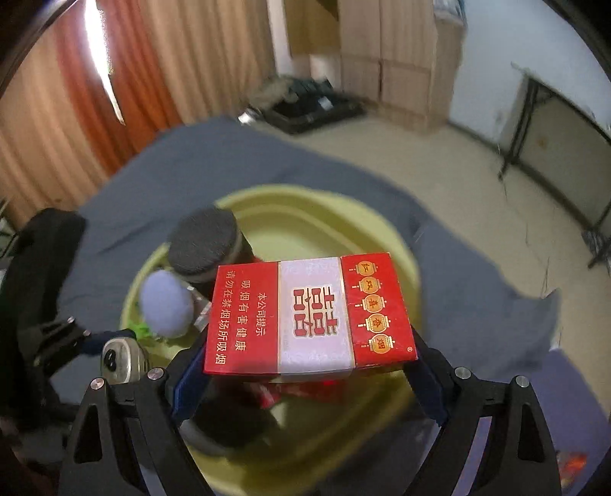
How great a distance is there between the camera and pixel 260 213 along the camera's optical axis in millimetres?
263

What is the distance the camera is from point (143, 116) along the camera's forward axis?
89.5 cm

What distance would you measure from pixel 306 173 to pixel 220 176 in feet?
0.492

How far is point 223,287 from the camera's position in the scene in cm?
10.4

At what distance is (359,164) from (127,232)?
1097 millimetres

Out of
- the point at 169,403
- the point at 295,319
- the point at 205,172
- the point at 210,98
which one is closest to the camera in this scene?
the point at 169,403

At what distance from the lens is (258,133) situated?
43.0 cm

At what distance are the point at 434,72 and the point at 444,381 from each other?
62.41 inches

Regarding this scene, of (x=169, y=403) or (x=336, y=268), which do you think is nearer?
(x=169, y=403)

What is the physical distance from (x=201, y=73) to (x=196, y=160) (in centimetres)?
117.3

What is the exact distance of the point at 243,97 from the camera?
133.7 centimetres

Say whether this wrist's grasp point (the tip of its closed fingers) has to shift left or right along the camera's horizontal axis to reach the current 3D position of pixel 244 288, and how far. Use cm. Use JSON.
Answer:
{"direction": "left", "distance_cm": 3.0}

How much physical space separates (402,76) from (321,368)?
1645mm

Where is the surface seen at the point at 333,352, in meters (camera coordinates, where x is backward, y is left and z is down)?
(-0.085, -0.009, 0.036)

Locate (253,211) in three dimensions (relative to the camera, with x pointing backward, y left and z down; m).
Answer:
(-0.263, 0.064, -0.052)

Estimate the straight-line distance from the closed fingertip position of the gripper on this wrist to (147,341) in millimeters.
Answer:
199

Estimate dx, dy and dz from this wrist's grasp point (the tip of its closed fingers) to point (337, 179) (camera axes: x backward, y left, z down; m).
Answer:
(-0.190, -0.037, -0.146)

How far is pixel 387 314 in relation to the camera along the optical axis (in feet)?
0.303

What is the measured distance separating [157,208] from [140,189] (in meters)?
0.117

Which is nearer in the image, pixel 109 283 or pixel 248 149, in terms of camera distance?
pixel 109 283

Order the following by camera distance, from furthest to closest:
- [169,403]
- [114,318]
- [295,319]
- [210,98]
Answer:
[210,98], [114,318], [295,319], [169,403]

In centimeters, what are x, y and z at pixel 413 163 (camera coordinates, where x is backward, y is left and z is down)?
(-114.1, -56.4, -51.1)

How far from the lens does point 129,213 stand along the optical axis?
0.357 m

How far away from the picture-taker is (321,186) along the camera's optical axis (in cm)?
31.5

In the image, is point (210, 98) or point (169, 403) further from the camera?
point (210, 98)

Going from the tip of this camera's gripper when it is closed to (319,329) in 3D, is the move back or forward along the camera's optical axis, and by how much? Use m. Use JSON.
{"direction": "back", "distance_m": 0.038}

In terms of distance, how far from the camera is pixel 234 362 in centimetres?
8.3
